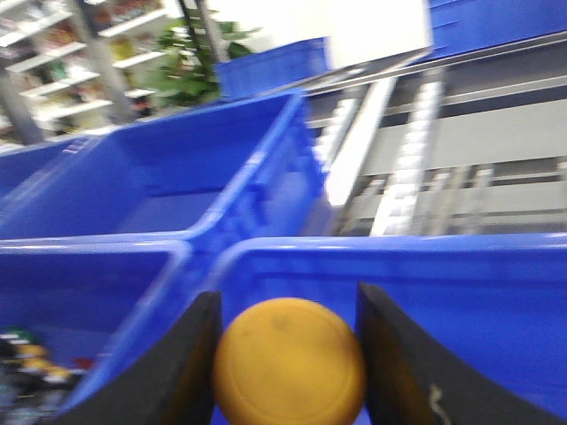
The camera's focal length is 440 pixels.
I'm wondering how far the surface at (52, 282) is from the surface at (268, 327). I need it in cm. That's roughly 52.9 cm.
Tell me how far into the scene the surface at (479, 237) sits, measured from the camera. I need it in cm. Around 29.3 cm.
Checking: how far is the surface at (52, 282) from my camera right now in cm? I'd say 55.5 cm.
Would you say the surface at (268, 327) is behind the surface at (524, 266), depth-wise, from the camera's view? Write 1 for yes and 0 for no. 0
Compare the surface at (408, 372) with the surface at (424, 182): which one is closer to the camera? The closer one is the surface at (408, 372).
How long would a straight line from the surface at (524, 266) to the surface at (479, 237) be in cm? Roughly 3.1 cm.
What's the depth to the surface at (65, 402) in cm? Depth: 48.5 cm.
